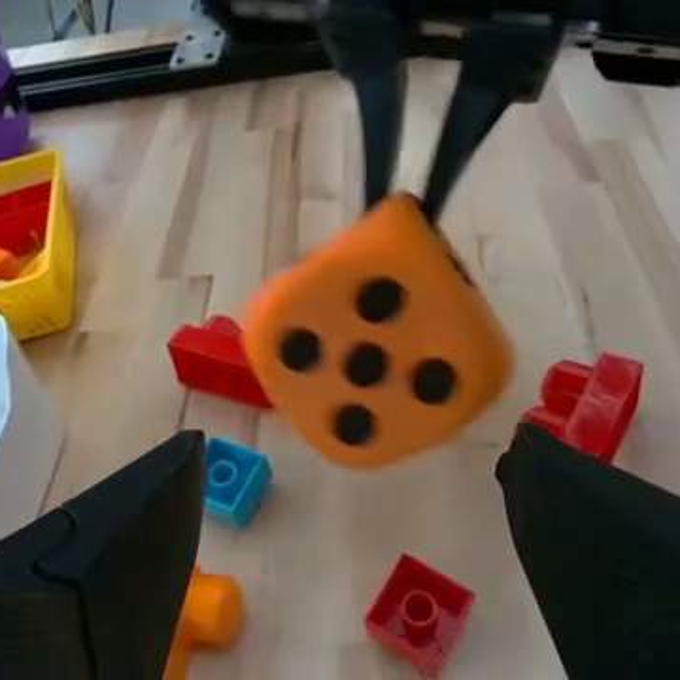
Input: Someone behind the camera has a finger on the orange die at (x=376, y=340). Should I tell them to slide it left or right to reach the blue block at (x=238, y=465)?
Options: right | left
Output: left
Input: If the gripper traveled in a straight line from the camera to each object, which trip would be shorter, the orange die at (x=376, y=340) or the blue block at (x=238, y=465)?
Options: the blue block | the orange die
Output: the orange die
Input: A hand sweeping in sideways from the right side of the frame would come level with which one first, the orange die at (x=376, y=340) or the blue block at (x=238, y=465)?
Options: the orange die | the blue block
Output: the orange die
